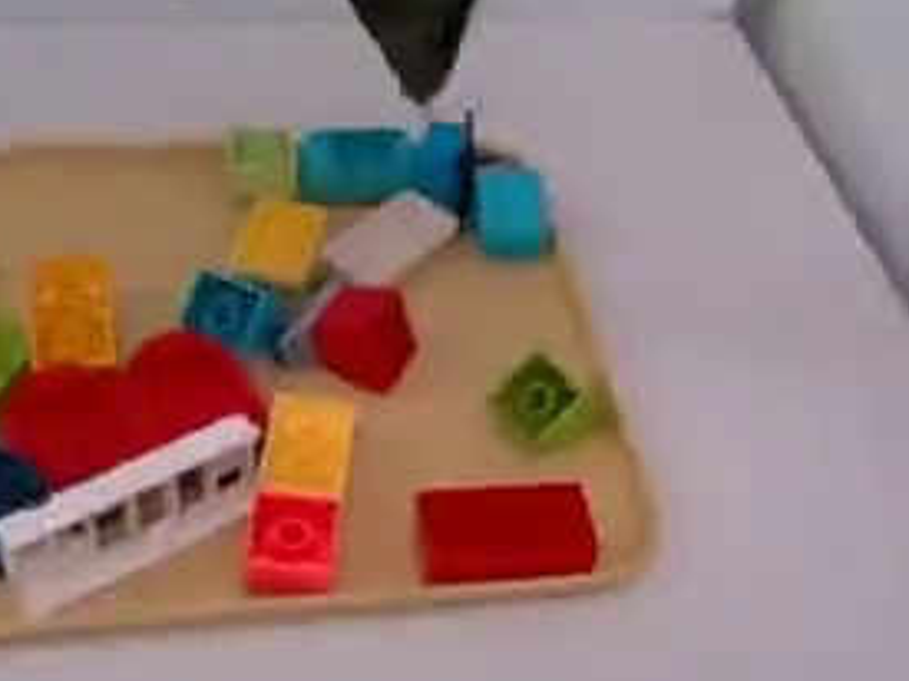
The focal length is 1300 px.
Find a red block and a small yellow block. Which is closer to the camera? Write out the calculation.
Red block: pixel (480, 533), depth ≈ 47.6 cm
Small yellow block: pixel (282, 233), depth ≈ 57.9 cm
Depths: 47.6 < 57.9
Answer: red block
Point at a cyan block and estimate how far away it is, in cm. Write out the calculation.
Location: (510, 186)
Endpoints: (512, 163), (512, 259)
Size in the image = 259 - 163 = 96 px
Actual size ≈ 4.5 cm
Depth = focal length · actual size / size in the image = 1300 · 4.5 / 96 = 60.9 cm
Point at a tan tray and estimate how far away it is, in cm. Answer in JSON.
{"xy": [157, 209], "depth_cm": 61.3}
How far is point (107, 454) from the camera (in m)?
0.47
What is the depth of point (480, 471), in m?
0.52
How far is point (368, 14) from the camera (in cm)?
33.6
